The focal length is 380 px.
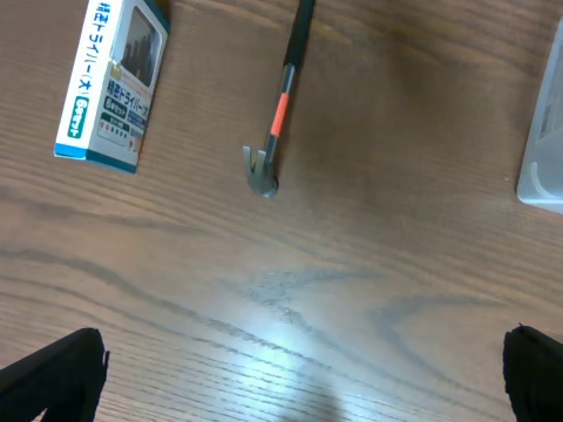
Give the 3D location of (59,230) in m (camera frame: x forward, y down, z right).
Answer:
(0.335, 0.016, -0.185)

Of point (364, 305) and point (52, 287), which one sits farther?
point (52, 287)

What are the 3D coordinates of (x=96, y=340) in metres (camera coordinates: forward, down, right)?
(0.088, 0.029, -0.041)

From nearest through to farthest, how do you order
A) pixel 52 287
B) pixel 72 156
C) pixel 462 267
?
pixel 72 156, pixel 462 267, pixel 52 287

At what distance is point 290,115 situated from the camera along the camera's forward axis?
317 mm

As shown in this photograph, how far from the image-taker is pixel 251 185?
0.307 metres

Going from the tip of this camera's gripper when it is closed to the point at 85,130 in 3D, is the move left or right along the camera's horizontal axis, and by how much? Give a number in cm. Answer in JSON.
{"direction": "left", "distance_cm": 13.3}

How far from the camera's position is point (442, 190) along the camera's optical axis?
29.8cm

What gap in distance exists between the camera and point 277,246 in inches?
12.27

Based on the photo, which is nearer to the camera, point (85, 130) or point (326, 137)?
point (85, 130)

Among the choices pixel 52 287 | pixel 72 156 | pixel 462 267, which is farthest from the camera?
pixel 52 287

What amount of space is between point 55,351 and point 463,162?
0.980 feet

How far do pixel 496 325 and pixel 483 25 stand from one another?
246 millimetres

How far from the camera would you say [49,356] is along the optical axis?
0.077 metres

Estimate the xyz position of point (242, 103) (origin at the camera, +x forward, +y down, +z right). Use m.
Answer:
(0.322, -0.089, -0.032)

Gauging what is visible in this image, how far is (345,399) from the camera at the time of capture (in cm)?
29.8

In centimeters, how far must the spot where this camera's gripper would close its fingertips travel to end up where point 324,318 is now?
21.7

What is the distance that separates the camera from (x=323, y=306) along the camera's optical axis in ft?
0.999

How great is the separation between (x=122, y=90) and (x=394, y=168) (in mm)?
212

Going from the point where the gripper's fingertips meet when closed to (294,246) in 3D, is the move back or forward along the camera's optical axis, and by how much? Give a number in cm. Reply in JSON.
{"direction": "forward", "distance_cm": 21.5}

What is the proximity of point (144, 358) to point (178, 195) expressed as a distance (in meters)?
0.136

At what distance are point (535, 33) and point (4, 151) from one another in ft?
1.506

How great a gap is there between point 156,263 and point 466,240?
25.3cm

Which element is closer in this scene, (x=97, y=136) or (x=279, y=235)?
(x=97, y=136)

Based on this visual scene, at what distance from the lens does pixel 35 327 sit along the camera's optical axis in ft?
1.090

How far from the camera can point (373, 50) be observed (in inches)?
12.25

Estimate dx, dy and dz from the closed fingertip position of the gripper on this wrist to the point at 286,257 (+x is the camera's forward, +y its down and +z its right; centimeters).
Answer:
(21.5, 0.4, -0.3)
